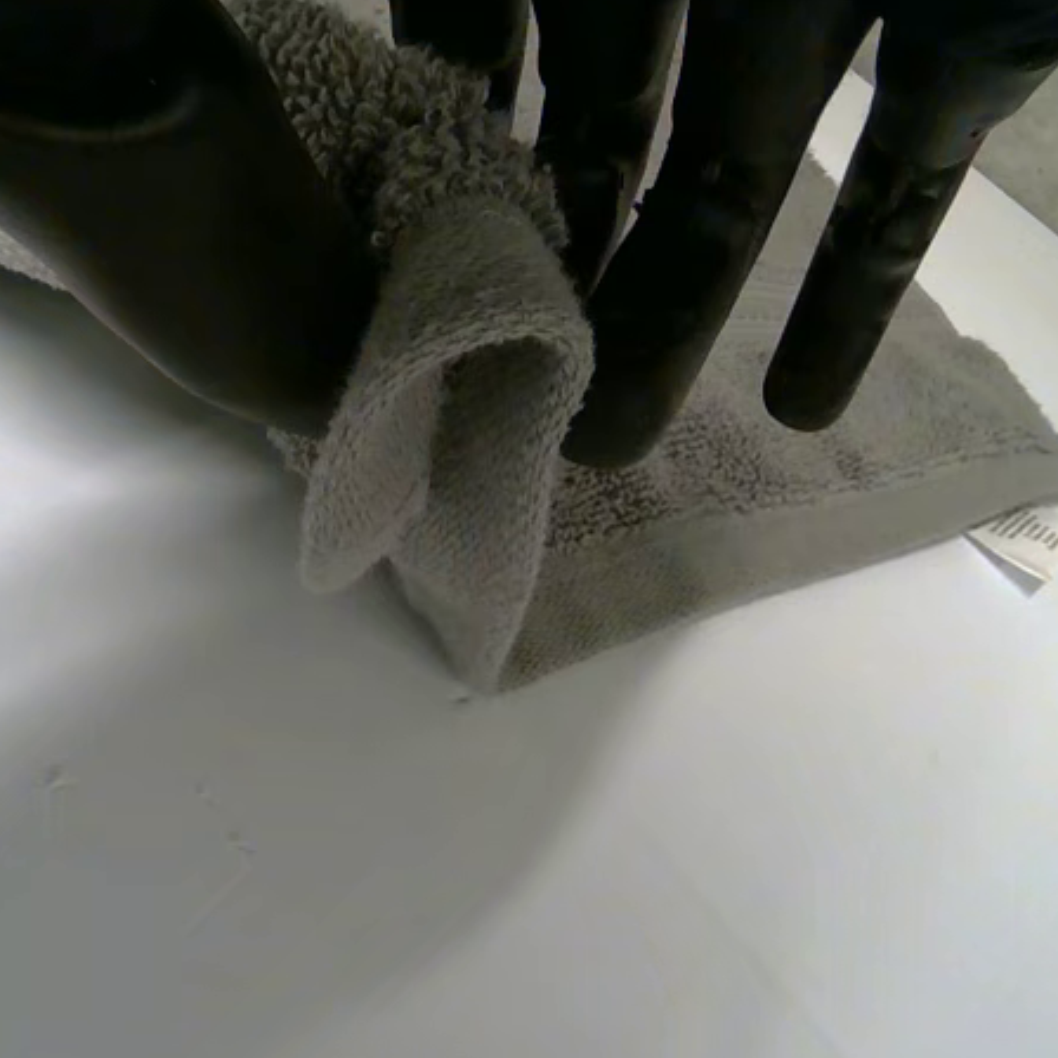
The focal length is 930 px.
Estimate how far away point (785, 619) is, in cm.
20.3
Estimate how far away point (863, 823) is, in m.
0.176
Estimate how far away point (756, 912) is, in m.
0.154
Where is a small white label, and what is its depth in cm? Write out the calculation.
Location: (1033, 544)
Opposite edges: (1003, 515), (1055, 567)
Apparent size = √((1055 - 1003)² + (567 - 515)²) = 74 px
Real size ≈ 2.0 cm
Distance from the camera = focal length · real size / apparent size = 930 · 2.0 / 74 = 25.1 cm
